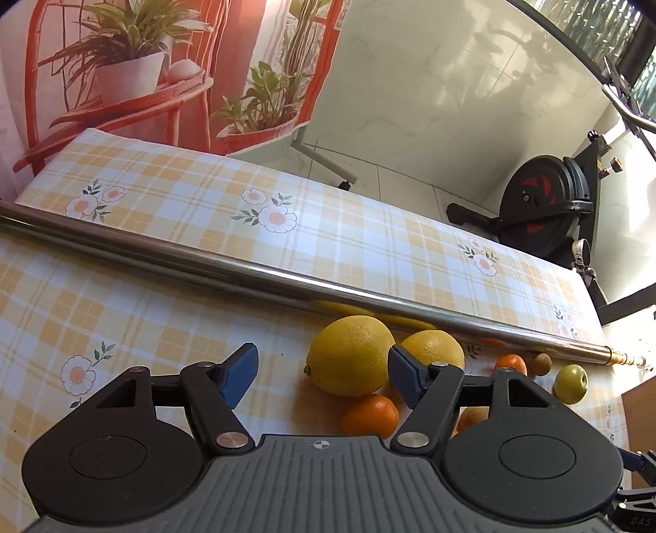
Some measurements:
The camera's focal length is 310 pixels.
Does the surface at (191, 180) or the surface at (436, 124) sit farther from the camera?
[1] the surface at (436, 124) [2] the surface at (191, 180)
1
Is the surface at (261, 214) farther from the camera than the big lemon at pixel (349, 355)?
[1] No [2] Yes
2
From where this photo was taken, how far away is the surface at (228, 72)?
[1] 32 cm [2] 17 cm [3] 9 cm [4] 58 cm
4
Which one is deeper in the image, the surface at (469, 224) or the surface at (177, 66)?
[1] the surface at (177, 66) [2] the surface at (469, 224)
2
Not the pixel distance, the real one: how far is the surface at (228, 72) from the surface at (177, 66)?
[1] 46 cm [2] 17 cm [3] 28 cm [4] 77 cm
2
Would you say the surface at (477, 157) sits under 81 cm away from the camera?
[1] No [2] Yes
1
